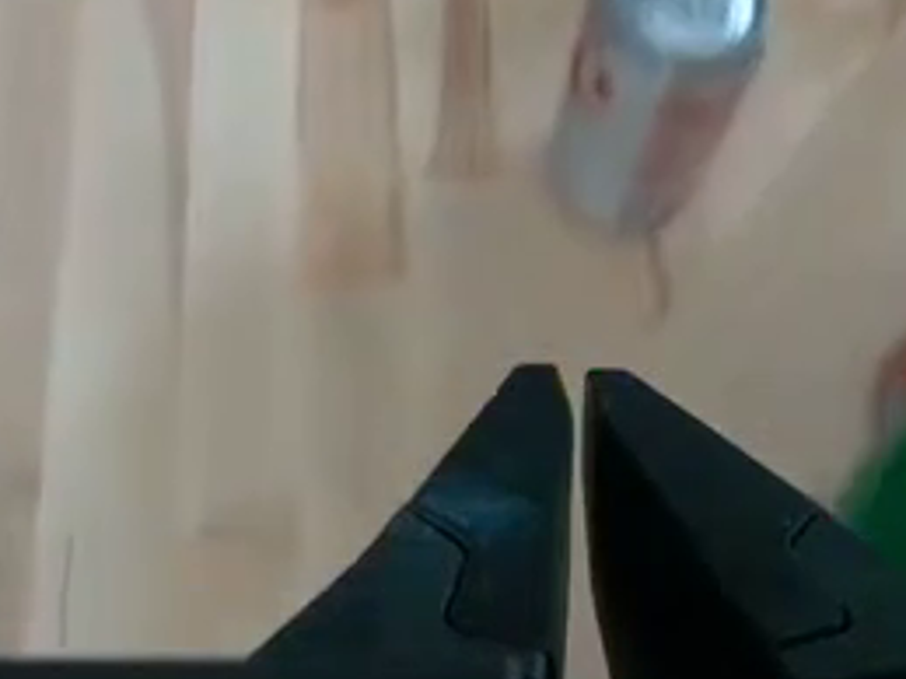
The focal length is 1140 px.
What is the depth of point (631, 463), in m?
0.085
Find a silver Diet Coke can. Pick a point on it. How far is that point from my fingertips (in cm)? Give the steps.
Where the fingertips would meet: at (602, 422), depth ≈ 10.9 cm
Silver Diet Coke can: at (673, 47), depth ≈ 36.9 cm
Ahead = object depth − fingertip depth = 36.9 − 10.9 = 26.0 cm
Right of the fingertips ≈ 4.8 cm
Down from the fingertips ≈ -7.7 cm
Straight-line distance = √(ahead² + right² + down²) = √(26.0² + 4.8² + (-7.7)²) = 27.5 cm
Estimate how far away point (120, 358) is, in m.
0.420
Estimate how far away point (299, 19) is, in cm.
50.5
